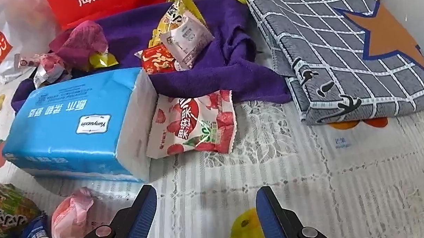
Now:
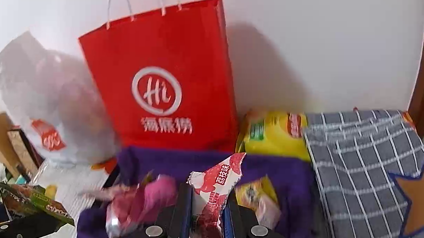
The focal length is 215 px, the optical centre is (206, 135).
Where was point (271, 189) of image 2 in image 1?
[194, 8]
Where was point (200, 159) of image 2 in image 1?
[133, 16]
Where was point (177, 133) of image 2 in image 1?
out of view
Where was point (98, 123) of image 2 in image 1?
[40, 18]
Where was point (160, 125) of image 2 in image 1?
out of view
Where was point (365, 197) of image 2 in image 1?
[309, 19]
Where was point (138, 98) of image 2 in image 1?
out of view
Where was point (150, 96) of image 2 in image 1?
out of view
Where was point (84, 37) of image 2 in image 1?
out of view
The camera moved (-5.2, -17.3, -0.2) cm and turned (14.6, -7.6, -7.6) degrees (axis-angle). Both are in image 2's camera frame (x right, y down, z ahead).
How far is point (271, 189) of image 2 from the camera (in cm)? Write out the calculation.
In image 1: (194, 8)
Lens distortion: too large to triangulate
Depth: about 28.2 cm
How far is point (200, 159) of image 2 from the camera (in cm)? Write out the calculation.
In image 1: (133, 16)
Lens distortion: too large to triangulate
Depth: about 37.7 cm
